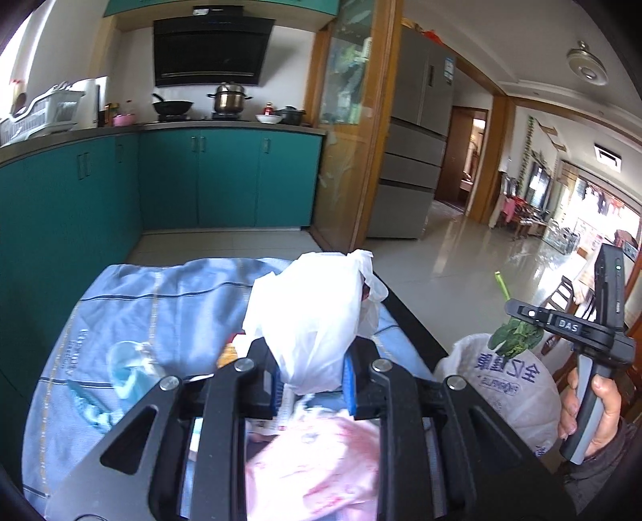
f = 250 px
From where this photo was taken, how far away is the point at (135, 220) (cm)?
129.7
The point at (139, 287) is how far from the camera (cm)?
34.1
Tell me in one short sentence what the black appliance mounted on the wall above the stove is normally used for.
It is used to draw away smoke and steam from cooking.
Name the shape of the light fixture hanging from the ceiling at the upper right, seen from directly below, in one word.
Round
Does the point at (380, 325) fall at a range of less than 50 cm from the camera? Return a boolean.
True
Between the blue cloth near (161, 305) and the crumpled white plastic bag near (313, 317), which is further from where the shot was taken?
blue cloth
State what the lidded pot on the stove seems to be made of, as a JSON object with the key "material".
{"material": "metal"}
